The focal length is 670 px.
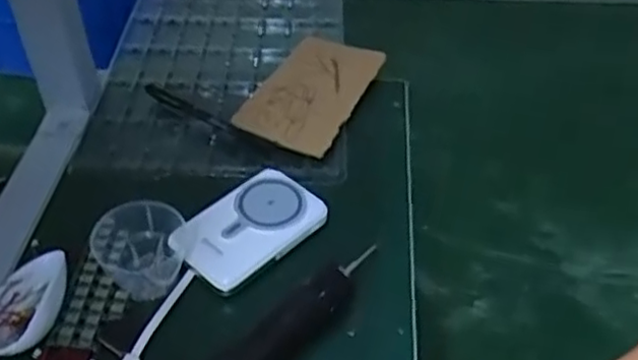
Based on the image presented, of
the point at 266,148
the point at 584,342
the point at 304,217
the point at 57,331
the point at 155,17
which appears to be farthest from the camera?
the point at 584,342

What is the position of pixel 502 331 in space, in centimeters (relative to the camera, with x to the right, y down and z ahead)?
(37.0, 30.5, 135.3)

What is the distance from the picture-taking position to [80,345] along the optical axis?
0.446 m

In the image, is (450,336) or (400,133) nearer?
(400,133)

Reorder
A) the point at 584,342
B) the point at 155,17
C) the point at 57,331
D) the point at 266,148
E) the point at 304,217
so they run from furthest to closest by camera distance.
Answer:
1. the point at 584,342
2. the point at 155,17
3. the point at 266,148
4. the point at 304,217
5. the point at 57,331

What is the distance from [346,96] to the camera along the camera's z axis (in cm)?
64.2

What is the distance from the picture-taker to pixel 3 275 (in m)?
0.476

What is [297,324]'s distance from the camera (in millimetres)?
461

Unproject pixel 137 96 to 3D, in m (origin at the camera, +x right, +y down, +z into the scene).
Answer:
(-0.173, -0.080, 0.638)

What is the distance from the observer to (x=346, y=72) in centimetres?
66.1

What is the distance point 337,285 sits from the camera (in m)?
0.466

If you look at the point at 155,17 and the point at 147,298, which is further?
the point at 155,17

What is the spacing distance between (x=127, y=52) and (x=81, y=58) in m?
0.107

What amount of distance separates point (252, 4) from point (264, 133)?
23.8 centimetres

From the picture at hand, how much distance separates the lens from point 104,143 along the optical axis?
0.602 metres

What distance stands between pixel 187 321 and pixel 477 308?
1.002 meters

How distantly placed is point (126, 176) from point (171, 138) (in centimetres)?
5.5

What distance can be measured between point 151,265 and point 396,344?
18.9 cm

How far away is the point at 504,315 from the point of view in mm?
1360

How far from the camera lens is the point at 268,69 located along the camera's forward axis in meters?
0.700

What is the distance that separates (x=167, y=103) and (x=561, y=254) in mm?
1082

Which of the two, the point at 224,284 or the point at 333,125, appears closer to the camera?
the point at 224,284

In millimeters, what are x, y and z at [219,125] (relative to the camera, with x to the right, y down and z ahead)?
(-91, -50, 613)
